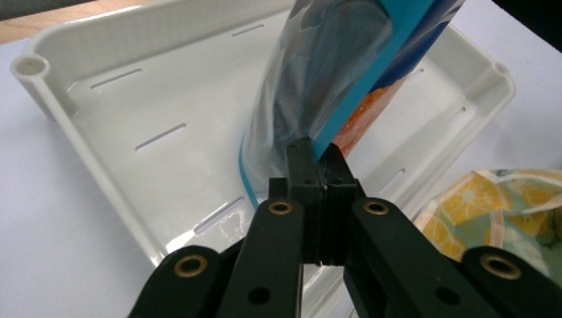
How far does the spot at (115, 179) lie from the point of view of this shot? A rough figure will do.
Looks like 165 millimetres.
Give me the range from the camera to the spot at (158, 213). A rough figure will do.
Estimated at 162 millimetres.
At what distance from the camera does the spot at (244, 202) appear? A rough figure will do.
It's roughly 178 millimetres from the lens.
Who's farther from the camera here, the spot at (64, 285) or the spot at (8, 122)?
It's the spot at (8, 122).
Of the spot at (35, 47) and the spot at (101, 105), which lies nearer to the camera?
That would be the spot at (35, 47).
